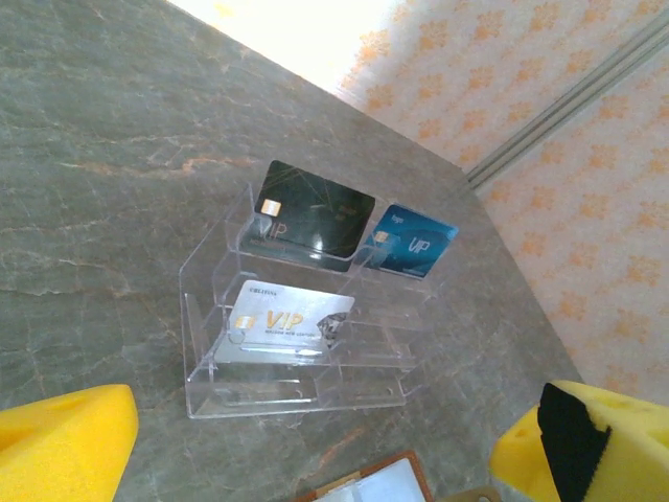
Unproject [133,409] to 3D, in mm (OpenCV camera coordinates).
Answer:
(-46, 37, 97)

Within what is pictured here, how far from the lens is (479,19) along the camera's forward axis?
0.64 meters

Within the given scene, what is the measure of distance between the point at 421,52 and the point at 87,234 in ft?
1.93

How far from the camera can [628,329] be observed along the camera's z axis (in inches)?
26.51

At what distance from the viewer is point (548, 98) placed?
2.646ft

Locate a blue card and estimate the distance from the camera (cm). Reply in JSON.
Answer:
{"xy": [413, 241], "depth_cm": 32.2}

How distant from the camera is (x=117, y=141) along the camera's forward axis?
12.62 inches

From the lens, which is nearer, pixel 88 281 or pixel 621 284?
pixel 88 281

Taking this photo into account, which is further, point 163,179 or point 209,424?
point 163,179

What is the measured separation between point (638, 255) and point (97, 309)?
79.4cm

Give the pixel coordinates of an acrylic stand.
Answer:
[303,350]

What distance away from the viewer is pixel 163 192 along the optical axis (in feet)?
1.05

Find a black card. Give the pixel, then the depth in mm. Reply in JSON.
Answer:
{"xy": [315, 215], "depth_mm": 259}

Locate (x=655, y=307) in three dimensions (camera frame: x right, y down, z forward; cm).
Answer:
(52.4, 9.0, 65.3)

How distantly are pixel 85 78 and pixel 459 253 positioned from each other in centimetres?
51.9

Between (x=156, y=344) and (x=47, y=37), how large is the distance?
280mm

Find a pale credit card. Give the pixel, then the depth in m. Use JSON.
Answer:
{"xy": [287, 319], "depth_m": 0.257}

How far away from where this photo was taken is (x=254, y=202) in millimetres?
234

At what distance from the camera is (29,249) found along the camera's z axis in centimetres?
23.3

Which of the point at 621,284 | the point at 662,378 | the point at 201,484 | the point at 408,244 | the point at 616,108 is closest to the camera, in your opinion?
the point at 201,484

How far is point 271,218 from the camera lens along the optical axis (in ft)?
0.80
